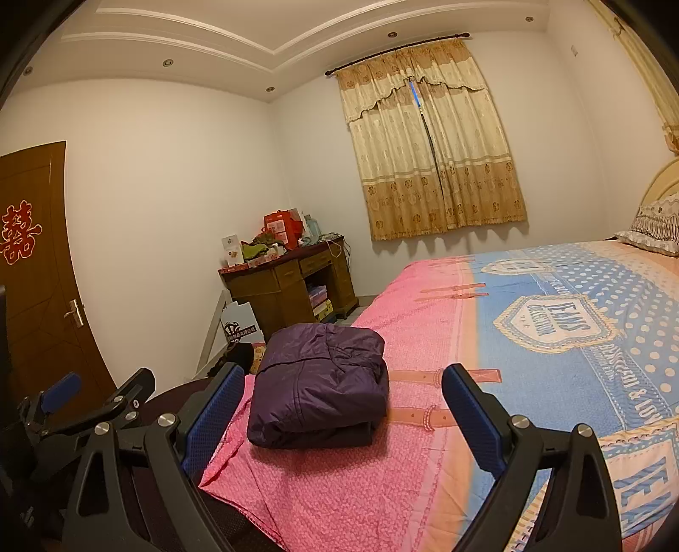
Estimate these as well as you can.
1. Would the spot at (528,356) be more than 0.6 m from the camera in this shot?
no
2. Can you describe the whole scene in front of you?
You are in a bedroom with white walls, facing a bed with a pink and blue patterned cover and a folded dark purple item on it. Behind the bed are a cluttered wooden desk in the corner and a window with cream and gold curtains. A brown door with a red decoration is on the left, and your gripper's jaws are visible at the bottom.
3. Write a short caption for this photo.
Folded purple garment on a colorful bed
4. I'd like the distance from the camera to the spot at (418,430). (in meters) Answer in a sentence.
The camera is 0.326 m from the spot at (418,430).
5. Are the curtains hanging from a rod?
Yes, from a dark rod.
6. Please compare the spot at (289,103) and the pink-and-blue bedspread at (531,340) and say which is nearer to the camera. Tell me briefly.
Going with the pink-and-blue bedspread at (531,340).
